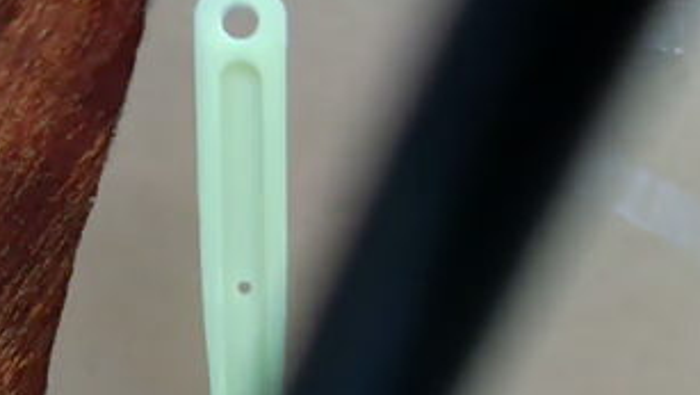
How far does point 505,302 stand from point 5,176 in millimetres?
175

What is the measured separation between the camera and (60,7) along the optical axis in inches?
13.61

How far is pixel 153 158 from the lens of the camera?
0.344 meters

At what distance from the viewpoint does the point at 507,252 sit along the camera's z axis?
36.0 centimetres

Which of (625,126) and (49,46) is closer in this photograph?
(49,46)

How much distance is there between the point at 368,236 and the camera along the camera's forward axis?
0.353 meters

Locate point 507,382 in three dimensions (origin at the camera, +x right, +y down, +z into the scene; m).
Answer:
(0.054, 0.063, 0.355)

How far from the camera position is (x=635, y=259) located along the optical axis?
1.201 feet

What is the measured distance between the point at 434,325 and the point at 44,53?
0.162 m

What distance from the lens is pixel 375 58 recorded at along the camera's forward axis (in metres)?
0.358

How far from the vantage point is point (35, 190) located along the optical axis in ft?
1.116

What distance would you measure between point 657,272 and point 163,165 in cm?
17.4

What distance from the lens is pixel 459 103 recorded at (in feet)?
1.191

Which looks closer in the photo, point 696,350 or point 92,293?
point 92,293

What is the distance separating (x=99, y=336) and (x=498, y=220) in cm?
14.2

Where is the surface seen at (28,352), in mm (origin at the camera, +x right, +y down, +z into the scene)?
(-108, 52, 336)

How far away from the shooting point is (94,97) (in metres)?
0.346

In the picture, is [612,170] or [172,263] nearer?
[172,263]

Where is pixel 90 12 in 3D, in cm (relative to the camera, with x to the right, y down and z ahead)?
(-8.8, -6.3, 34.7)

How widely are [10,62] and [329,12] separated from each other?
0.359 ft

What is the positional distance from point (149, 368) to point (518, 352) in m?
0.126
